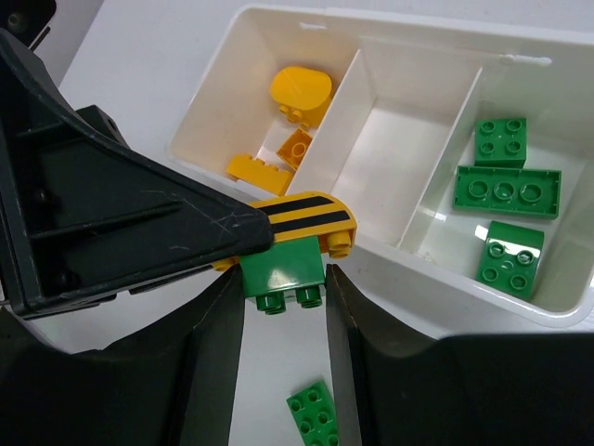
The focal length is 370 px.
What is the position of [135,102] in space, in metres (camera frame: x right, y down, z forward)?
(-0.210, -0.158, 0.469)

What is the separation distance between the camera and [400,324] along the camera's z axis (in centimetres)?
8.7

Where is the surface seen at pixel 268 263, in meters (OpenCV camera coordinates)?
(-0.011, 0.014, 0.138)

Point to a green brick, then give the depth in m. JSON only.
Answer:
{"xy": [278, 268], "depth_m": 0.137}

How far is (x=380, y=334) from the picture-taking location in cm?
7.8

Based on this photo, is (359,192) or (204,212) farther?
(359,192)

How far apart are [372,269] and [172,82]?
0.341m

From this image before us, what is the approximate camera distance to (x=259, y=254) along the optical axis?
14.0cm

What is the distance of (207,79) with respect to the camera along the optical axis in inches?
11.41

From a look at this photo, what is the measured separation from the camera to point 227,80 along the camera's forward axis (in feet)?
0.998

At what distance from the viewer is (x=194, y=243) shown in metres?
0.134

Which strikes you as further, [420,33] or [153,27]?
[153,27]

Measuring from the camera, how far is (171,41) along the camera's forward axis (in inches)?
18.60

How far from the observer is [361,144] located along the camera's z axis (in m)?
0.313

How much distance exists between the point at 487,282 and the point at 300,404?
16.0cm

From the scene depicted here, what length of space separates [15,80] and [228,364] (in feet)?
0.411

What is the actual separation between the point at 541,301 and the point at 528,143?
11.8cm

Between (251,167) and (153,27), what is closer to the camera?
(251,167)
